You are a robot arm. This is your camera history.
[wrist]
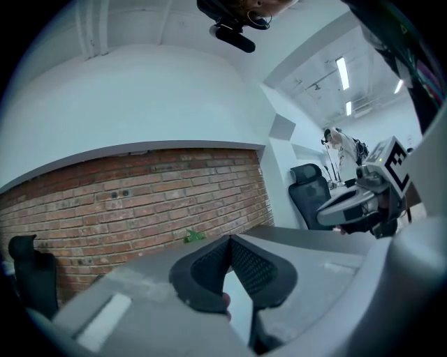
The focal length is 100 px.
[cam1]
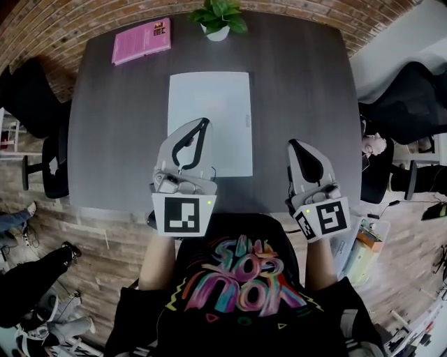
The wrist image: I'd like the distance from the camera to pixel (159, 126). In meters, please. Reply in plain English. About 0.468 m.
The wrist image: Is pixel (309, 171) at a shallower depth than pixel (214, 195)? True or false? False.
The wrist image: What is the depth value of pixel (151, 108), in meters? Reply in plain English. 0.457 m or so.
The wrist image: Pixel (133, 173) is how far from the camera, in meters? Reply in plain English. 0.479 m.
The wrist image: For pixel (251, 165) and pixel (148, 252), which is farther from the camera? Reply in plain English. Pixel (251, 165) is more distant.
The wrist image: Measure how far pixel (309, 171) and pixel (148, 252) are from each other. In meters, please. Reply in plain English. That's roughly 1.336 m.
